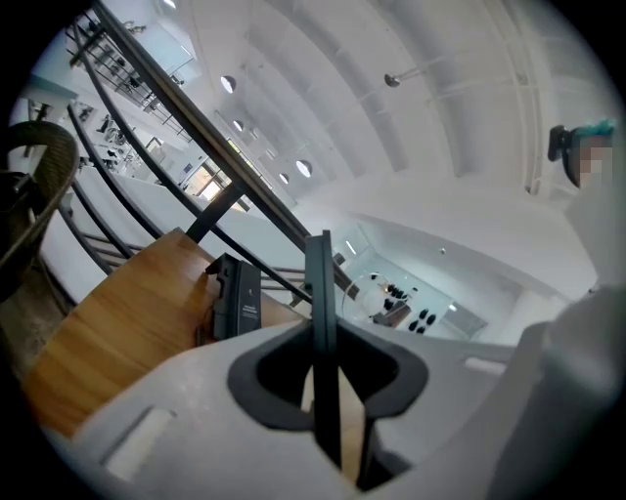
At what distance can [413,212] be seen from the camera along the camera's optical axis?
2077mm

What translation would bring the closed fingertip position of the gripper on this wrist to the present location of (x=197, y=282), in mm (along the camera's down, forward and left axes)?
(30, 186, 302)

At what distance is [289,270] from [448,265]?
11.624 feet

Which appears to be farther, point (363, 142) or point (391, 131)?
point (363, 142)

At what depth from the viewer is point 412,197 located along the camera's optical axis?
89.68 inches

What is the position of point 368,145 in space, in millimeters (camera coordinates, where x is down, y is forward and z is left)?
(-2563, 3143, -1253)

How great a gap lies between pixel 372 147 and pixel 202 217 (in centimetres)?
399.6

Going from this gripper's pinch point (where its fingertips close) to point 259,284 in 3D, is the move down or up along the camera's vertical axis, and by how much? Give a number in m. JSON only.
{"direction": "down", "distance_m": 0.046}

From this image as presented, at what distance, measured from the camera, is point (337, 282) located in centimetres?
78.1

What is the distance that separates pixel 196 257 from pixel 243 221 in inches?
64.22

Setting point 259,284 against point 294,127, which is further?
point 294,127

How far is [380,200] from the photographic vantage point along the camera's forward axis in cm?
283.9

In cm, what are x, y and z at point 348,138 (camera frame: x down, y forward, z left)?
(-290.2, 330.3, -80.7)

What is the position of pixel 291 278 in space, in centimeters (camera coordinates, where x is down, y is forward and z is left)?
(50.6, 240.8, 43.0)

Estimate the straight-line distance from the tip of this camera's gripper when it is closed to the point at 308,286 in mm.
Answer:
28

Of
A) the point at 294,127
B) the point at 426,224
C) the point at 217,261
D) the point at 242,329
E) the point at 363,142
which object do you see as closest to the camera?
the point at 242,329

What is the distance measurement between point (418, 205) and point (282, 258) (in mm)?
2351

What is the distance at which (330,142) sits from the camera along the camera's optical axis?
3.797 metres

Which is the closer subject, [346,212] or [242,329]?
[242,329]

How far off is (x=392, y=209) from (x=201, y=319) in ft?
9.254

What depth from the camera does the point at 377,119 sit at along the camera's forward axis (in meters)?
2.396

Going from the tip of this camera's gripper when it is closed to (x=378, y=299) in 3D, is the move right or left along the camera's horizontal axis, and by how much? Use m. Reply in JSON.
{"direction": "right", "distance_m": 0.275}

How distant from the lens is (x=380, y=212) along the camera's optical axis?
2.619 meters

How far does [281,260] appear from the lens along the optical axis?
225.4 cm

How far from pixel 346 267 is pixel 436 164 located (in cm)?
346.6

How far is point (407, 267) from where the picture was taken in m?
3.481

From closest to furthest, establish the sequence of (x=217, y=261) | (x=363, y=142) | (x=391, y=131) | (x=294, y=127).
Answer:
(x=217, y=261)
(x=391, y=131)
(x=363, y=142)
(x=294, y=127)
